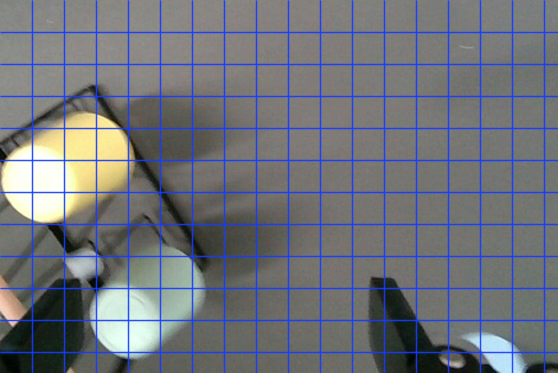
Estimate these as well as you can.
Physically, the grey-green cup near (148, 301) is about 9.7 centimetres in length.
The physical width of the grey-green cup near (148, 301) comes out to 6.6 centimetres.
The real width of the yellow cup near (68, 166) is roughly 6.5 centimetres.
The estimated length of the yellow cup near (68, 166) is 10.1 centimetres.
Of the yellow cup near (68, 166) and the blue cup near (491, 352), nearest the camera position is the yellow cup.
